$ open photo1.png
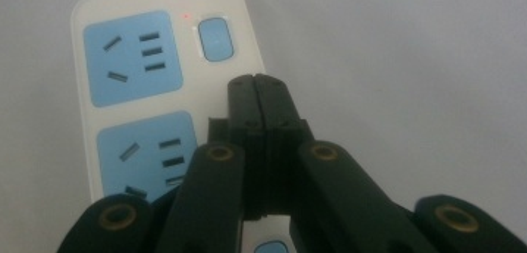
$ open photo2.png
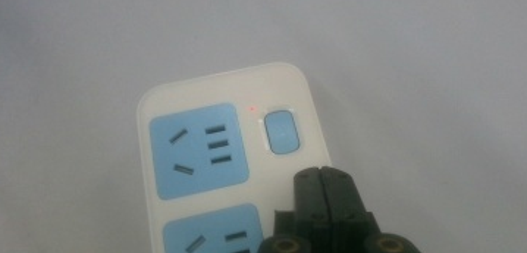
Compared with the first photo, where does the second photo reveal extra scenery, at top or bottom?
Top.
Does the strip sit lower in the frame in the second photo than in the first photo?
Yes.
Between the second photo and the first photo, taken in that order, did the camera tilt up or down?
Down.
